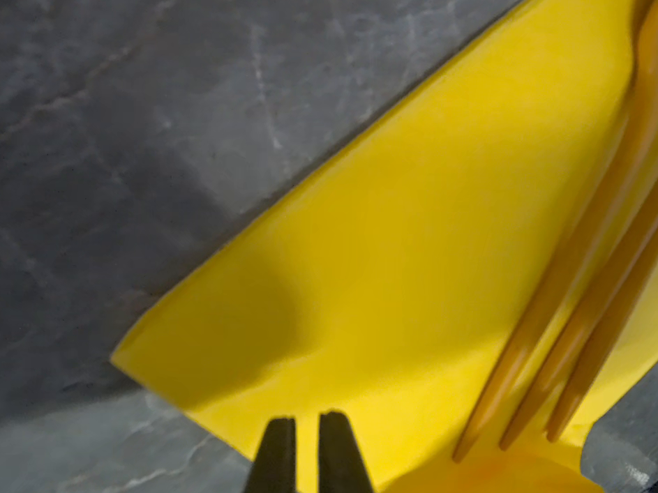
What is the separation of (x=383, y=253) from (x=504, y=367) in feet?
0.258

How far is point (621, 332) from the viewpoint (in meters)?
0.190

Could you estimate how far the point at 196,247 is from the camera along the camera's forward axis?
8.9 cm

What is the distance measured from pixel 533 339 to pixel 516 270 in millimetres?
32

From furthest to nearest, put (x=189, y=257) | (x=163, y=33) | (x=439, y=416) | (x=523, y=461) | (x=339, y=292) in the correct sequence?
1. (x=523, y=461)
2. (x=439, y=416)
3. (x=339, y=292)
4. (x=189, y=257)
5. (x=163, y=33)

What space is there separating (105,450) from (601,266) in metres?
0.156

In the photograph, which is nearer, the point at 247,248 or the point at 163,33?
the point at 163,33

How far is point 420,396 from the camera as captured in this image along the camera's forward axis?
0.152 meters

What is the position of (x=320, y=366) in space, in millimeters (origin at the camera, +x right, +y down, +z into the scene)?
(-2, 27, 121)

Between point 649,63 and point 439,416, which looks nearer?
point 649,63

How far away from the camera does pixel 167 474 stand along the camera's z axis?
0.384 feet

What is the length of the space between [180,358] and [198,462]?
34mm

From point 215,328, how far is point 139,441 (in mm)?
31

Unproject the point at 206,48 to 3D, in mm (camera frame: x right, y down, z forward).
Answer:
(-20, -30, 71)

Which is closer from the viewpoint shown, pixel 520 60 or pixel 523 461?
pixel 520 60

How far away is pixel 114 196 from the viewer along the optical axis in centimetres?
7.6

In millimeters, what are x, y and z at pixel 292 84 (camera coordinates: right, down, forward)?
(-7, -27, 81)

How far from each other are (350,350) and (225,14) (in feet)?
0.270

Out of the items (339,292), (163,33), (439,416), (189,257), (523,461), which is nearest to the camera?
(163,33)

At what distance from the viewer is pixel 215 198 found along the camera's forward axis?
0.086 m

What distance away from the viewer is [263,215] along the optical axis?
93mm

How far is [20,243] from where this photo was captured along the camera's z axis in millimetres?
73

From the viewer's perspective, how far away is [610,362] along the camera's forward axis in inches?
8.33
